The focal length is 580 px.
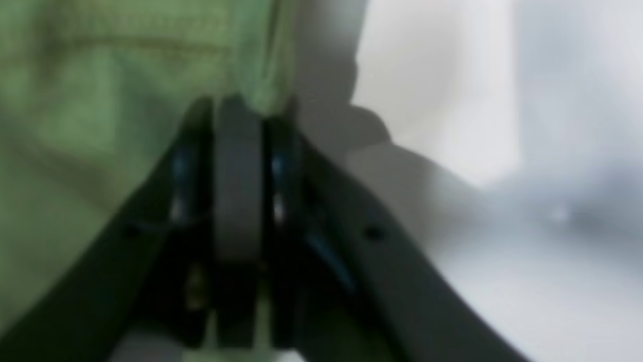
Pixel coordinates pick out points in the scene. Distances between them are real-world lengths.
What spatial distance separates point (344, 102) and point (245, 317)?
0.049m

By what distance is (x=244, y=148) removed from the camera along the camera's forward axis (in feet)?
0.309

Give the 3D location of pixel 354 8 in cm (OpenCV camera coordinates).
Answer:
(0.6, -3.3, 11.1)

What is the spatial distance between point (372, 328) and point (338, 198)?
0.082ft

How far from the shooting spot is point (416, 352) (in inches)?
2.48

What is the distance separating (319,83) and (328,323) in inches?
2.09

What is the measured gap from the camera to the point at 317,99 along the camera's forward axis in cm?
12.0

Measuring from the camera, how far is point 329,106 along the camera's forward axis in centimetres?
12.0

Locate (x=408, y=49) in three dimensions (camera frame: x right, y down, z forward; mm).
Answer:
(16, -25, 113)

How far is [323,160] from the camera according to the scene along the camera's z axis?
0.326 ft

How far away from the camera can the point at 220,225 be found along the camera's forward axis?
0.090m

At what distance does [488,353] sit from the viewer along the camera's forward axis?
0.064 meters

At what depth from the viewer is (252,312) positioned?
9.5 centimetres

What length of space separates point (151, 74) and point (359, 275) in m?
0.073

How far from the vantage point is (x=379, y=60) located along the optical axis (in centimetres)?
11.5

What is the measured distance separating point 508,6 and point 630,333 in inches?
2.79

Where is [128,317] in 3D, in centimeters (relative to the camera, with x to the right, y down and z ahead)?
(-2.3, 1.6, 6.5)
